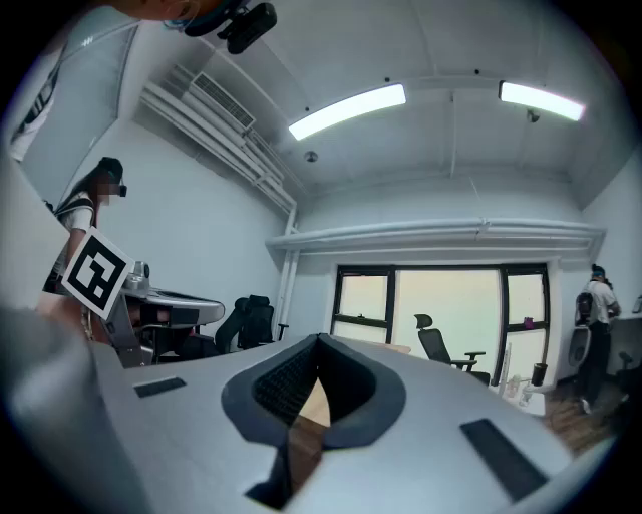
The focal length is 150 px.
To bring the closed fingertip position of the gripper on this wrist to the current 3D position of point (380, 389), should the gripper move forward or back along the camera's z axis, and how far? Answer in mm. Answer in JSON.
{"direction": "back", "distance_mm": 62}

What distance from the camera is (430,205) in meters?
1.68

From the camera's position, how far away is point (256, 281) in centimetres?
231.7

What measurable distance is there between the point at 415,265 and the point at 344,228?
120.5 centimetres

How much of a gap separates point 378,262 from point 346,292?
0.74 meters

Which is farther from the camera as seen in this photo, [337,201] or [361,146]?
[337,201]

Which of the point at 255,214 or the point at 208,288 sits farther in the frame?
the point at 255,214

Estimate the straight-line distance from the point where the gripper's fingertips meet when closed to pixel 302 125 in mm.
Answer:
1836

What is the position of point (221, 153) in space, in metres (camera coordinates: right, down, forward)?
(-1.232, -1.347, 1.446)

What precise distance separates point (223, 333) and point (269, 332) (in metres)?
0.77

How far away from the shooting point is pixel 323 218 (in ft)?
8.21

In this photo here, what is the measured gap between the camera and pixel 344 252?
2.30m

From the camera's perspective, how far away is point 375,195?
2.14 meters

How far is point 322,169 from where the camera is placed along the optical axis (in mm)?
2288

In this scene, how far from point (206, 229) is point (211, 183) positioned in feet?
2.11

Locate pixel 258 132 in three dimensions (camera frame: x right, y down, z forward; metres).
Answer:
(-0.893, -1.865, 1.700)

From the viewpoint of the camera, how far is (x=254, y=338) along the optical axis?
1.89 m

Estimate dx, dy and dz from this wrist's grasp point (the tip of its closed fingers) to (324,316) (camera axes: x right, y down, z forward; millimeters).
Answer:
(71, 774, 2062)

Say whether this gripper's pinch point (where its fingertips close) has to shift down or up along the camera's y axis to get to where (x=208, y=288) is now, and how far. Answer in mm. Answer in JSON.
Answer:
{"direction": "down", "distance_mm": 298}

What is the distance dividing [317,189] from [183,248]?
7.759ft

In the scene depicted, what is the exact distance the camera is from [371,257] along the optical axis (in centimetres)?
208.1

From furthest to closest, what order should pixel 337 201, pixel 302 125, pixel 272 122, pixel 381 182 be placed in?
pixel 337 201 > pixel 381 182 > pixel 272 122 > pixel 302 125

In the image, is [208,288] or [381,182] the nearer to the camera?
[208,288]

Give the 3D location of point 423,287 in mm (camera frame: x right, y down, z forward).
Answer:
(1455, 372, 1867)

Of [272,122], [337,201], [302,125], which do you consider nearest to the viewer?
[302,125]

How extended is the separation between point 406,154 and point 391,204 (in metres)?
0.77

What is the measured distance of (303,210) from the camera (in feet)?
9.20
